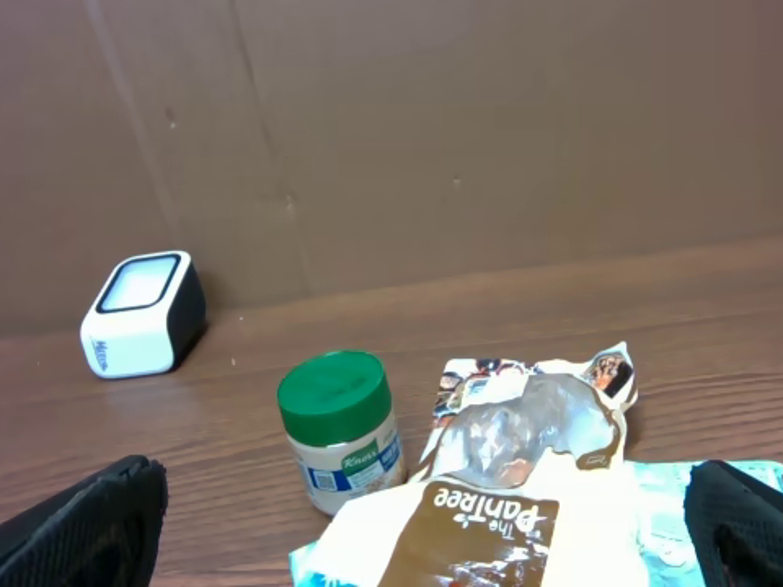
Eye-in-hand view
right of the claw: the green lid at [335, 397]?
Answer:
nope
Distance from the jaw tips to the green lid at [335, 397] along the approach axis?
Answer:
0.17m
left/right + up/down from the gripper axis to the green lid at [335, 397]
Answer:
left: 0.06m, down: 0.11m
